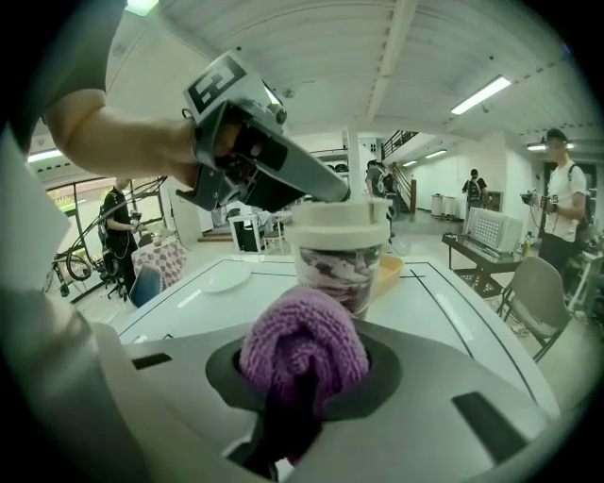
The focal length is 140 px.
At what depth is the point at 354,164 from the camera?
297.1 centimetres

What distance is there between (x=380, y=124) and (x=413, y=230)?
2965 millimetres

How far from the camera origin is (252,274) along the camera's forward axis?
42.2cm

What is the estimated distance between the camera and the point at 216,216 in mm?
5191

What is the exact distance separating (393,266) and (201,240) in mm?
5768

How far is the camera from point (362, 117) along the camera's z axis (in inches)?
106.15

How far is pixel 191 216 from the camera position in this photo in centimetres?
422.5

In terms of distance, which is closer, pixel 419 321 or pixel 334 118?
pixel 419 321

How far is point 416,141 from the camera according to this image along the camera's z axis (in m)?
3.499

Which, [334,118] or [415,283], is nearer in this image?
[415,283]

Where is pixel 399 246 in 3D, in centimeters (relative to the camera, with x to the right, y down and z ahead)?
(197.3, 3.5, 264.8)

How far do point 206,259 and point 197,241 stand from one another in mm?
2258

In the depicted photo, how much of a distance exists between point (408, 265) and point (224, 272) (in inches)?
23.16

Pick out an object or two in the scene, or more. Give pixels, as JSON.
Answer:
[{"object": "cloth", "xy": [304, 347]}]

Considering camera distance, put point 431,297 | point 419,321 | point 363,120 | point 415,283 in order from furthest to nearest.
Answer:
point 363,120 → point 415,283 → point 431,297 → point 419,321

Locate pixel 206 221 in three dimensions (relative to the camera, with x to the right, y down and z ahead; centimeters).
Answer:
(-379.2, -92.0, 486.6)

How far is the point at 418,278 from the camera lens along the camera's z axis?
12.14 inches

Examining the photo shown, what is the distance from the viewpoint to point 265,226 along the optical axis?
10.604 feet
